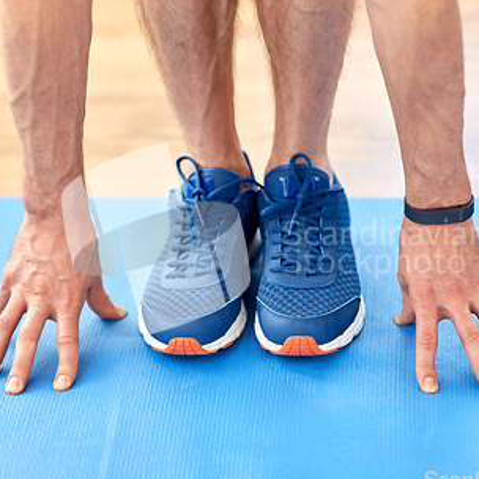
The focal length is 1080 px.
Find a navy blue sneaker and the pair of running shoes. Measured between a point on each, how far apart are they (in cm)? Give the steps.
Navy blue sneaker: at (306, 263), depth ≈ 106.9 cm
Pair of running shoes: at (227, 249), depth ≈ 110.7 cm
Offset in the image plane ≈ 7.9 cm
Depth offset = 110.7 - 106.9 = 3.8 cm
Total distance = √(offset in the image plane² + depth offset²) = √(7.9² + 3.8²) = 8.8 cm
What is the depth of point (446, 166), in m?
0.99
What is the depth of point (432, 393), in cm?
98.7
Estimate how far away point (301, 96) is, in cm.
111.0
